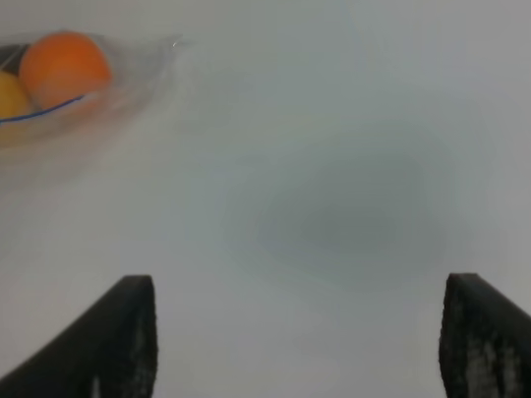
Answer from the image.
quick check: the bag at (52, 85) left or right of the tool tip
Left.
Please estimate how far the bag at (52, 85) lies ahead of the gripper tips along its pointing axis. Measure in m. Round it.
Approx. 0.38 m.
